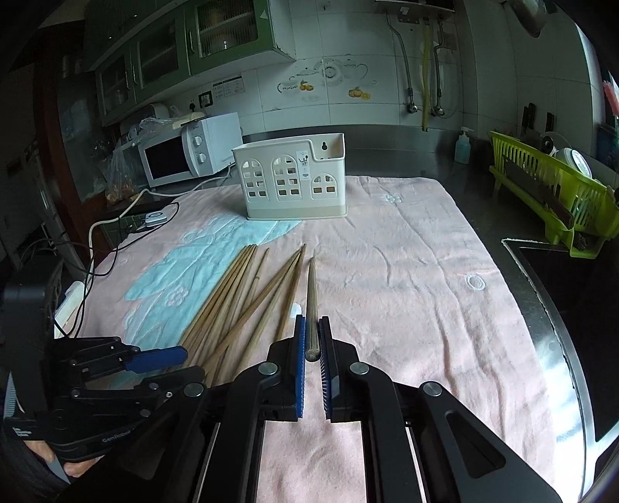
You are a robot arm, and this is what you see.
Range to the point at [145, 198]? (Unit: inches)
34.2 in.
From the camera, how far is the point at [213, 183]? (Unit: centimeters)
77.7 cm.
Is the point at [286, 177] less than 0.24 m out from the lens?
No.
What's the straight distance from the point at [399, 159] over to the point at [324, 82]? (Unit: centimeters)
51.7 cm.
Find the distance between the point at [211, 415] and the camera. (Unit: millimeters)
64 mm.
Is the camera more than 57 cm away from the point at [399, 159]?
Yes.
